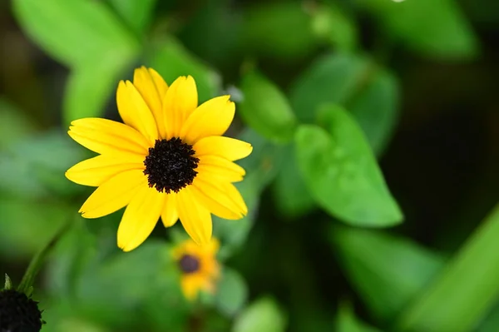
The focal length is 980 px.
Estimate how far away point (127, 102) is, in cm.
25.9
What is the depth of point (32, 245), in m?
0.392
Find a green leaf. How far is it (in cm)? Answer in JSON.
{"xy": [249, 190], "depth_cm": 30.5}
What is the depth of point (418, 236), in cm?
40.2
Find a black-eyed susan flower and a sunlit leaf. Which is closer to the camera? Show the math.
Black-eyed susan flower: pixel (162, 159), depth ~ 26.7 cm
Sunlit leaf: pixel (344, 171), depth ~ 29.9 cm
Comparison: 26.7 < 29.9
Answer: black-eyed susan flower
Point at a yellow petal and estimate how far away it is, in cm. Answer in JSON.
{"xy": [107, 136], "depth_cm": 25.9}
